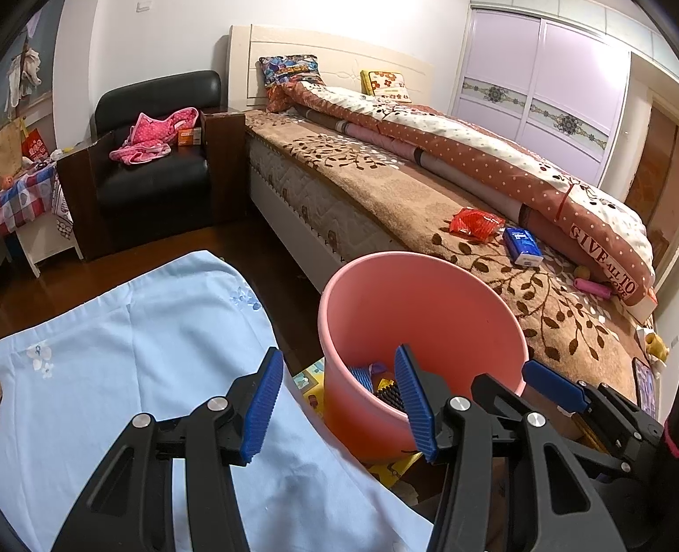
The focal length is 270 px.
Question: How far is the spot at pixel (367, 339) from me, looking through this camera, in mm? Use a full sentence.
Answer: The depth of the spot at pixel (367, 339) is 384 mm.

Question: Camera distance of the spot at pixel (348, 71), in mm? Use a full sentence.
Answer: From where the picture was taken, the spot at pixel (348, 71) is about 1556 mm away.

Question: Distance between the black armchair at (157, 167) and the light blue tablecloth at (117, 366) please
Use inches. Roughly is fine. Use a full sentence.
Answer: The Euclidean distance from the black armchair at (157, 167) to the light blue tablecloth at (117, 366) measures 43 in.

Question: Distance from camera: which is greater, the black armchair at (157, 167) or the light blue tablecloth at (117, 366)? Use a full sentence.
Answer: Of the two, the black armchair at (157, 167) and the light blue tablecloth at (117, 366), the farther is the black armchair.

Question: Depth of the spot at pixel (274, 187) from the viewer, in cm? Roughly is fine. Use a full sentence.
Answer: In camera coordinates, the spot at pixel (274, 187) has a depth of 96 cm.

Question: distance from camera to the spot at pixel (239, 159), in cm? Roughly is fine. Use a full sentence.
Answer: Looking through the camera, the spot at pixel (239, 159) is about 109 cm away.

